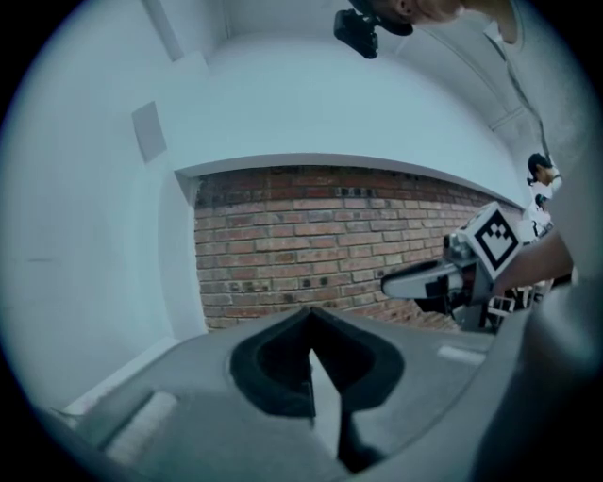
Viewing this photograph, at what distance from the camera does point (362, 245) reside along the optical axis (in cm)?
61.7

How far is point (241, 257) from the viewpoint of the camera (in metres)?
0.572

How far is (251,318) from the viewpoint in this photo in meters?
0.559

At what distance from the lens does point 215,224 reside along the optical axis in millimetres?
569

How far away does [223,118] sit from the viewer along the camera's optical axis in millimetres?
435

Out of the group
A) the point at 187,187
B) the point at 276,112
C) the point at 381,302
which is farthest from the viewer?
the point at 381,302

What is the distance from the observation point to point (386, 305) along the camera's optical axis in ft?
1.995

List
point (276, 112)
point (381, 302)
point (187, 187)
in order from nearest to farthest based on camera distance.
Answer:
point (276, 112) → point (187, 187) → point (381, 302)

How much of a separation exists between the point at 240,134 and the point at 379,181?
0.672m

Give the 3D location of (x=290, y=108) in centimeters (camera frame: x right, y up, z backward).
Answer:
(-4.9, 54.3, -45.7)

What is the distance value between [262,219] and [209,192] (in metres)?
0.292

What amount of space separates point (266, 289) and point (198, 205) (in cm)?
49.2

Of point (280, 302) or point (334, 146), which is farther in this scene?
point (280, 302)

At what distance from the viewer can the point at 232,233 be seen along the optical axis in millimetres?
575

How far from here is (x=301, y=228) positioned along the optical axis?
1.968 feet

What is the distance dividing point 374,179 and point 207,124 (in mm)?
807

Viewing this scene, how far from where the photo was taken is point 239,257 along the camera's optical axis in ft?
1.874

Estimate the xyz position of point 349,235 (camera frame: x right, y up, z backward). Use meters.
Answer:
(0.215, 0.025, -0.615)

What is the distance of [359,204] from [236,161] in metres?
0.556

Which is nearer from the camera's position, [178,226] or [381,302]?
[178,226]

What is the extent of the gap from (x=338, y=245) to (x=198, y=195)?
683mm

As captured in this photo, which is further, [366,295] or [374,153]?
[366,295]

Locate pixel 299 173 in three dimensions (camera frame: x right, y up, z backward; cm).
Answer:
(-0.9, 30.9, -60.8)
